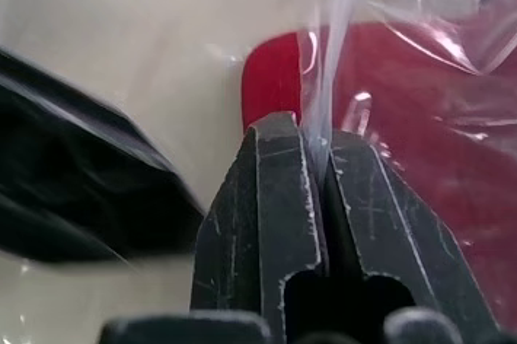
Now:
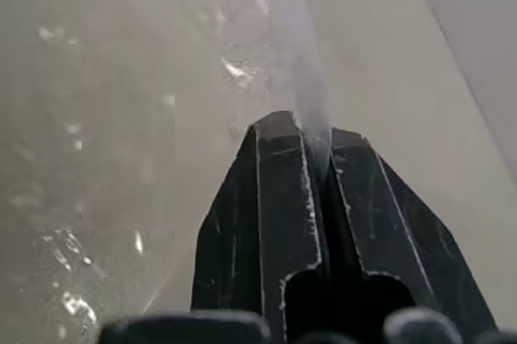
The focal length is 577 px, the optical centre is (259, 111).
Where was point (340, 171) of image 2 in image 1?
on the gripper
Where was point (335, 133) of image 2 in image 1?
on the gripper
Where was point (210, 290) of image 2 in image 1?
on the gripper
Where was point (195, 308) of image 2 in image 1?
on the gripper
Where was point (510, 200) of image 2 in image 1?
hidden
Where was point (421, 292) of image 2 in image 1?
on the gripper
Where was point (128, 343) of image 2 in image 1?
on the gripper
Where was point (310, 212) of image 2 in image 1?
on the gripper
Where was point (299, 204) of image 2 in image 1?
on the gripper
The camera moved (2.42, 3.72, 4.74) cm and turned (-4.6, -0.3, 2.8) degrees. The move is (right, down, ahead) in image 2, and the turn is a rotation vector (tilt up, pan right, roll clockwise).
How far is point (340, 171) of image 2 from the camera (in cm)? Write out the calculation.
In image 1: it moves with the camera, so can't triangulate
Estimated depth ~ 7.5 cm
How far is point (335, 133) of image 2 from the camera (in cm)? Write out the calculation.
In image 1: it moves with the camera, so can't triangulate
Estimated depth ~ 8.5 cm
